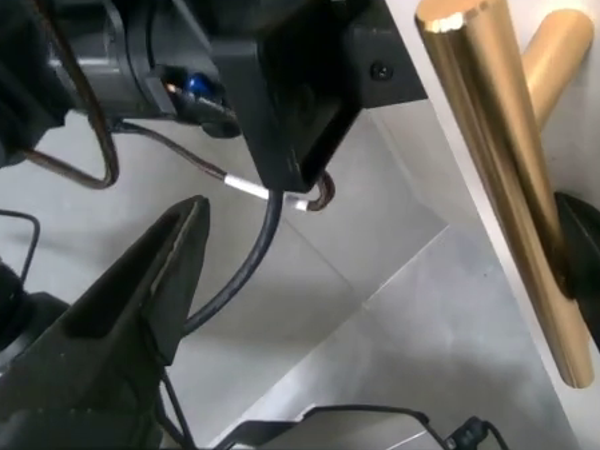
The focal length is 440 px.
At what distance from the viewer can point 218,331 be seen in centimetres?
76.9

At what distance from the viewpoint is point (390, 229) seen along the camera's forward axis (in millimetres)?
795

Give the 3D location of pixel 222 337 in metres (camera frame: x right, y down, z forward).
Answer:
(-0.131, 0.194, 0.777)

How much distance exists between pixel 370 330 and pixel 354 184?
30.9 cm

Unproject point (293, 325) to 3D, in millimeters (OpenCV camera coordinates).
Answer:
(-10, 187, 824)

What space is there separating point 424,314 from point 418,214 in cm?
18.8

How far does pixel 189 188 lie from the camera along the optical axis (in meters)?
0.650

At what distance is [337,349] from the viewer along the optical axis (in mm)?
871

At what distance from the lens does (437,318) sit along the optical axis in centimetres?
77.5

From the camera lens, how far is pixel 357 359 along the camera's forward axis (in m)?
0.833

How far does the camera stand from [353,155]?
27.16 inches

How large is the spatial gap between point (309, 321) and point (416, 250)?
24.9 cm

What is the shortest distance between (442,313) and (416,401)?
159 mm

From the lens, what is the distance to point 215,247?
2.329 ft

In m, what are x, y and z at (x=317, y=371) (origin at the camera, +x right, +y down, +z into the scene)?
(0.036, 0.290, 0.867)

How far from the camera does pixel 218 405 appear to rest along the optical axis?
34.24 inches

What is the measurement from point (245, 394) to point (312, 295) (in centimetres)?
25.4

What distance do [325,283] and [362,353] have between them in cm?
16.2
